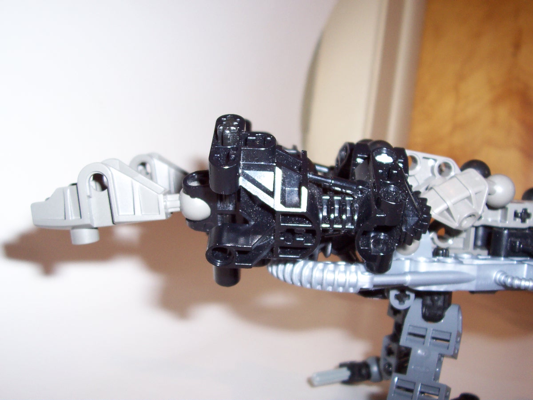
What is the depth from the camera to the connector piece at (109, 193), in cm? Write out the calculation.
Edge pixels: (33, 223), (186, 173)
True size across the line of sight ≈ 4.5 cm
Size in the image = sqrt((186 - 33)^2 + (223 - 173)^2) = 161 px
Focal length ≈ 570 px
Distance = focal length * true size / size in the image = 570 * 4.5 / 161 = 15.9 cm
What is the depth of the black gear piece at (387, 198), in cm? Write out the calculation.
Edge pixels: (346, 142), (384, 272)
True size across the line of sight ≈ 4.1 cm
Size in the image = sqrt((384 - 346)^2 + (272 - 142)^2) = 135 px
Distance = focal length * true size / size in the image = 570 * 4.1 / 135 = 17.3 cm
